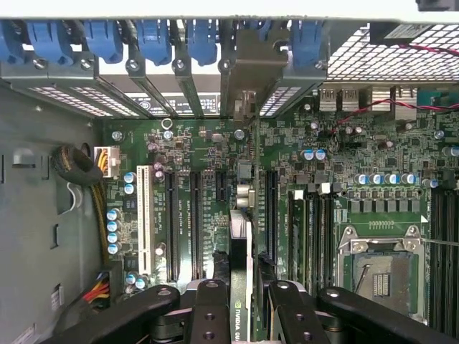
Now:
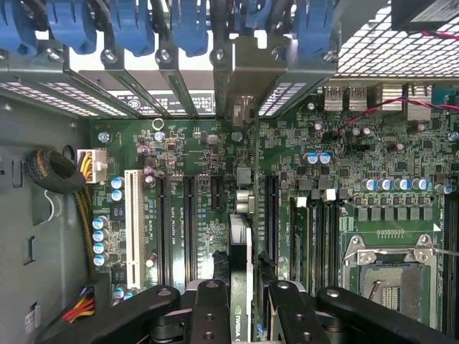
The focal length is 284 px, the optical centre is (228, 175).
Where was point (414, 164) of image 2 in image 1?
[403, 160]
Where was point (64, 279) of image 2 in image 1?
[82, 264]
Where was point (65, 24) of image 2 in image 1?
[99, 40]
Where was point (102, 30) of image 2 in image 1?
[127, 43]
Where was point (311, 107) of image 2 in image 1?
[307, 107]
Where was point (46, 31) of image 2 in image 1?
[80, 45]
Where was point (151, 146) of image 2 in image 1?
[160, 144]
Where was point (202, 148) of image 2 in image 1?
[207, 146]
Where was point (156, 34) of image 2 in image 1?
[173, 47]
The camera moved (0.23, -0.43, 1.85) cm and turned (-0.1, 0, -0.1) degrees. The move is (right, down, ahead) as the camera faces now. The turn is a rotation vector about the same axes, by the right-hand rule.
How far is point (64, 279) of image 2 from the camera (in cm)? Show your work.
Match in image 1: (82, 264)
Lens distortion: small
Corrected for the turn = (82, 264) rotated by (0.1, 0, 0.1) degrees = (82, 263)
Parallax in x = 82 − 64 = 18 px
Pixels from centre = 82 − 228 = -146 px
Depth = (focal length × move right − pixels from centre × move ahead) / parallax = (284 × 0.23 − (-146) × 1.85) / 18 = (65.32 − (-270.1)) / 18 = 335.42 / 18 = 18.6 cm
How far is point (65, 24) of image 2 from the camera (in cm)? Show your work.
Match in image 1: (99, 40)
Lens distortion: small
Corrected for the turn = (99, 40) rotated by (0.1, 0, 0.1) degrees = (99, 39)
Parallax in x = 99 − 65 = 34 px
Pixels from centre = 99 − 228 = -129 px
Depth = (focal length × move right − pixels from centre × move ahead) / parallax = (284 × 0.23 − (-129) × 1.85) / 34 = (65.32 − (-238.65)) / 34 = 303.97 / 34 = 8.9 cm
